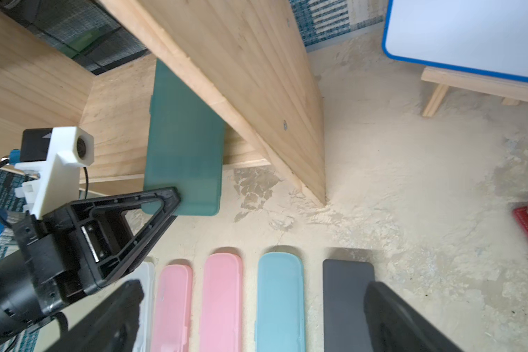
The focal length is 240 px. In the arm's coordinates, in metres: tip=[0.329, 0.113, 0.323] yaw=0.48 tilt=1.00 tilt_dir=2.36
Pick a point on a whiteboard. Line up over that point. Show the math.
Whiteboard: at (491, 14)
Spot straight below the gripper: (344, 292)
Error right in the image: about 0.203 m
Error up in the image: about 0.245 m
Image right, in the arm's axes = (cos(yaw), sin(yaw)) = (cos(0.48), sin(0.48)) = (0.887, 0.462)
Image up, in the arm's axes = (-sin(yaw), cos(yaw)) = (-0.462, 0.887)
Move = error right * image right + error up * image up = 0.203 * (0.887, 0.462) + 0.245 * (-0.462, 0.887) = (0.067, 0.311) m
Goal = tip + move = (0.329, 0.113) + (0.067, 0.311) = (0.396, 0.424) m
Distance to move = sqrt(0.067^2 + 0.311^2) = 0.318 m
Lined up before the move (within 0.02 m)? 0.318 >= 0.02, so no
